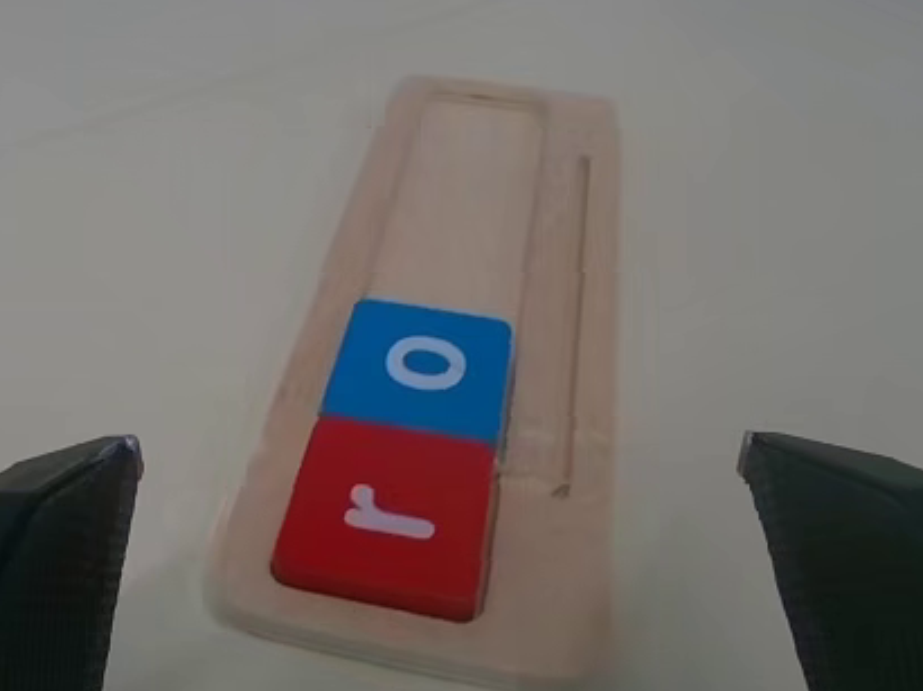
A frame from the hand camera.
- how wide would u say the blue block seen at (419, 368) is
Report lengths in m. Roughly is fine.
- ~0.03 m.
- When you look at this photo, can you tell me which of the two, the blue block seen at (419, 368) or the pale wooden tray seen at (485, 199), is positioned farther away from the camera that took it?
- The pale wooden tray.
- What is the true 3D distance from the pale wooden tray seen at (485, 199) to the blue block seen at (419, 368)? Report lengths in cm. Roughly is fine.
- ~7 cm.
